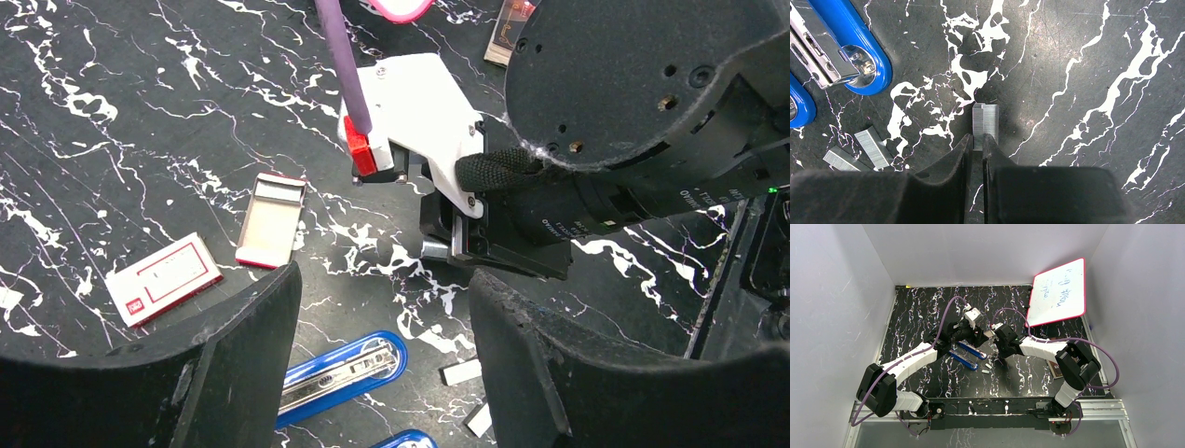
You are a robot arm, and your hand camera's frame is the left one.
To fit around the red-and-white box at pixel (163, 279), the fingers should spread 4.0 centimeters.
